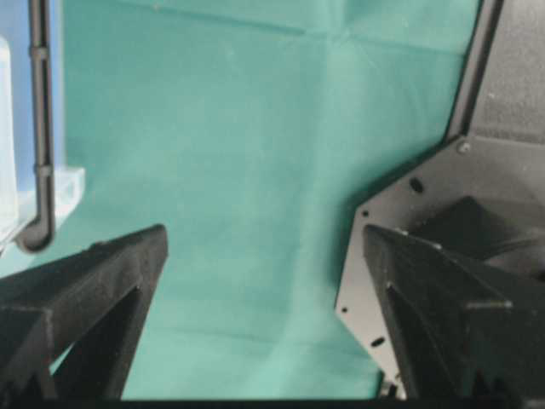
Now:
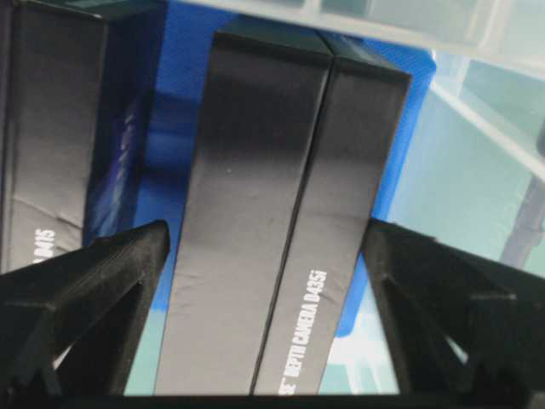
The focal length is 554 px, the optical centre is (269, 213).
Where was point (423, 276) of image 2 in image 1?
on the gripper
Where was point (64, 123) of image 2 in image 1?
out of view
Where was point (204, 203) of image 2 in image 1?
out of view
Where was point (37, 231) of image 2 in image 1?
out of view
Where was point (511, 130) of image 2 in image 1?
out of view
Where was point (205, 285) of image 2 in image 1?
out of view
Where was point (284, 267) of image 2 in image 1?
out of view
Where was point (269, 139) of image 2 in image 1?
out of view
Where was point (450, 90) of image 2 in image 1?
out of view
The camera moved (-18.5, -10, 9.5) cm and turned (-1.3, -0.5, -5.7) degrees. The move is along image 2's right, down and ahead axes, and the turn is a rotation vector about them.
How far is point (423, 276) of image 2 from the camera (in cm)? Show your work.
In image 1: it moves with the camera, so can't triangulate
Depth by eye ≈ 12.6 cm
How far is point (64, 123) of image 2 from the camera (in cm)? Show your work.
In image 1: out of view, so can't triangulate
Depth by eye ≈ 14.6 cm
